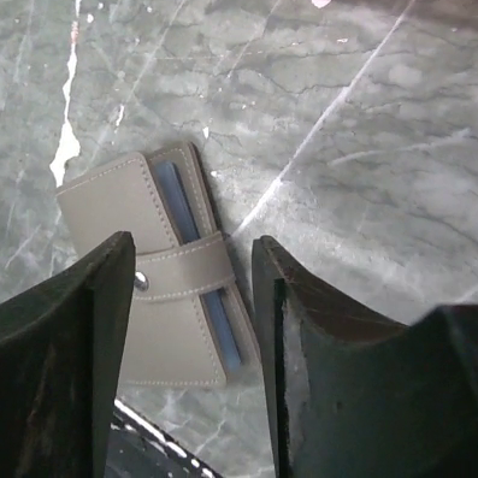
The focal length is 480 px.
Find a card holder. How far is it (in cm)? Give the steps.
Location: (173, 344)
Opposite edges: (121, 158), (193, 386)
Apparent size = √((193 - 121)² + (386 - 158)²) = 239 px
True size ≈ 10.4 cm
Distance from the camera = focal length · true size / apparent size = 480 · 10.4 / 239 = 20.9 cm
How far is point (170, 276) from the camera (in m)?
0.195
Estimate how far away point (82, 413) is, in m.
0.089
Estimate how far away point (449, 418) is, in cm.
3.2
